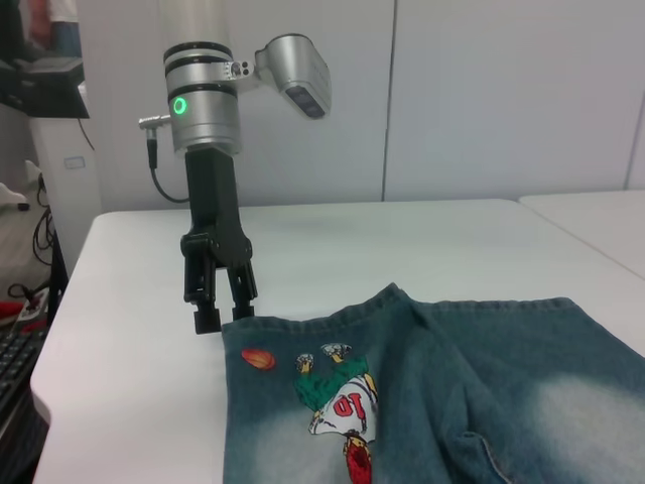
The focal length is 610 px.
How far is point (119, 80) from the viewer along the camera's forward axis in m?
0.705

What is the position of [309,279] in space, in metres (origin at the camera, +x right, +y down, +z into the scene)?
(-0.019, 0.034, 0.580)

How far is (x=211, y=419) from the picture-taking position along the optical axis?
38.7 centimetres

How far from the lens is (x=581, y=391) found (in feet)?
1.371

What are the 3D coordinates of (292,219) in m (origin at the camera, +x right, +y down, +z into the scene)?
(-0.045, -0.030, 0.747)

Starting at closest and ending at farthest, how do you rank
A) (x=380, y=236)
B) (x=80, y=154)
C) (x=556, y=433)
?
(x=556, y=433) → (x=380, y=236) → (x=80, y=154)

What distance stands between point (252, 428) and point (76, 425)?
0.110 m

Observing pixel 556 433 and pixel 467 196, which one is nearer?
pixel 556 433

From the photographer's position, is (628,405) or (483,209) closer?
(628,405)

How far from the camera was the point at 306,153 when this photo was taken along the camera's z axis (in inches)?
30.62

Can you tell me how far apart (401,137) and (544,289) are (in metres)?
0.303

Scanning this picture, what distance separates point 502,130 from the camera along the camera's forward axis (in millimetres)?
812

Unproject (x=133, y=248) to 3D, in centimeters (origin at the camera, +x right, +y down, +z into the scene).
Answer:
(-20.7, 0.5, 64.7)

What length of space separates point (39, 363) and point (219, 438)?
160 millimetres

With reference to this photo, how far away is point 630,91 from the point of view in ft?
2.695

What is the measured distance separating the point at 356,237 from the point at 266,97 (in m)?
0.206

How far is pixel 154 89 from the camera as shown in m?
0.715

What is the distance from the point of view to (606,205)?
2.680 feet

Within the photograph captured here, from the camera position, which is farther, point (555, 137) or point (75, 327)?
point (555, 137)

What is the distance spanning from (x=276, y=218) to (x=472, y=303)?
0.970 feet

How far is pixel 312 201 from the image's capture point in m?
0.807

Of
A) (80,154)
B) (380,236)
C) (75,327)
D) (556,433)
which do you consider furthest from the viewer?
(80,154)

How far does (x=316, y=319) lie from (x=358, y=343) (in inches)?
1.95
